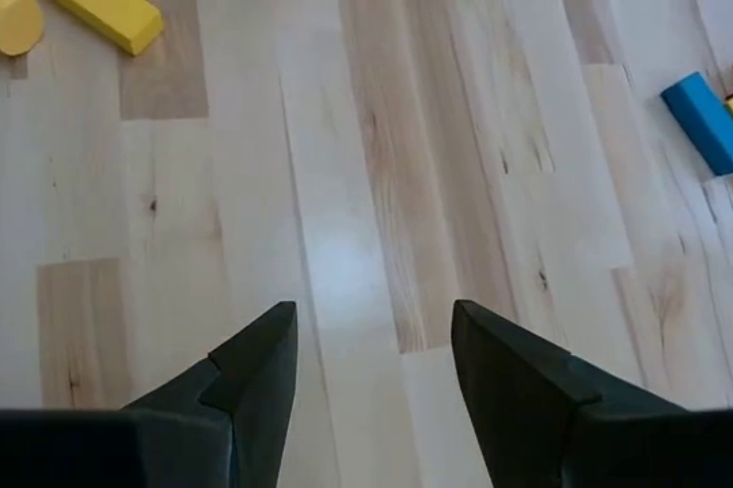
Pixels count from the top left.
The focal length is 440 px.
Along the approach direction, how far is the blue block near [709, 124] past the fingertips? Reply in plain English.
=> 228 mm or so.
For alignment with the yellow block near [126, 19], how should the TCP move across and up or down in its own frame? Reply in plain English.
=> 119 mm to the left and 87 mm up to line up with the yellow block near [126, 19].
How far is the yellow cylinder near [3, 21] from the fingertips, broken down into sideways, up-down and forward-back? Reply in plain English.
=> You'd move 166 mm to the left, 83 mm up and 135 mm forward.
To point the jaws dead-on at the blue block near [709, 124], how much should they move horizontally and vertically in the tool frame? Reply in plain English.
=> To line the gripper up with the blue block near [709, 124] in its own frame, it should move 259 mm to the right and 28 mm up.
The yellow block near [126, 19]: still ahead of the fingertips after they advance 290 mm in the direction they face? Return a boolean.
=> False
